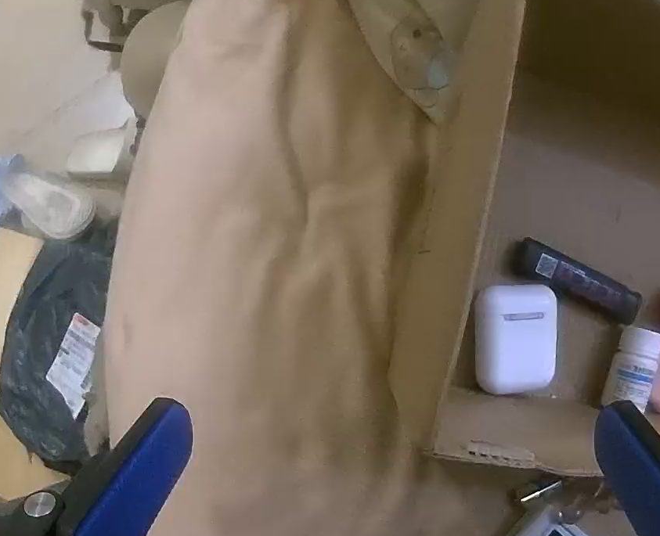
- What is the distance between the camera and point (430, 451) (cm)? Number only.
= 13.5
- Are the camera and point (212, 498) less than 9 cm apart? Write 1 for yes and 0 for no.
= 0
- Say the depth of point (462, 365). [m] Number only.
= 0.230
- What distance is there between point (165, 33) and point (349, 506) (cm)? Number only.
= 75.0
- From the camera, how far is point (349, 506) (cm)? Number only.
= 21.1
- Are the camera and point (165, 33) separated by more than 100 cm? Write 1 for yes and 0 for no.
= 0
